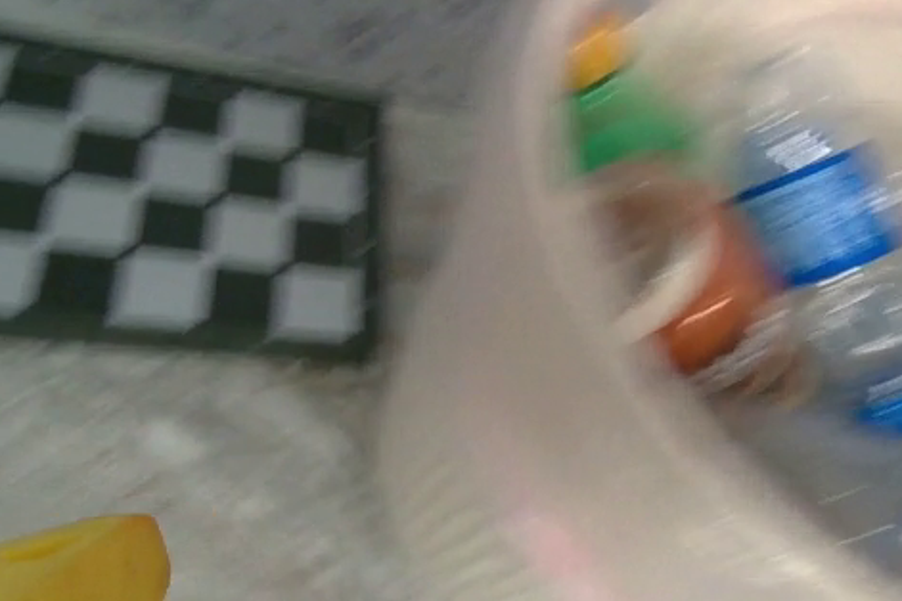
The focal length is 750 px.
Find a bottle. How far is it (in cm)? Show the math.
Location: (814, 196)
Opposite edges: (784, 279), (897, 222)
Size in the image = √((897 − 784)² + (279 − 222)²) = 127 px
True size ≈ 4.8 cm
Depth = focal length × true size / size in the image = 750 × 4.8 / 127 = 28.3 cm
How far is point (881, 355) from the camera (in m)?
0.296
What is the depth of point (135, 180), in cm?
41.6
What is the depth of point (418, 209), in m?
0.529
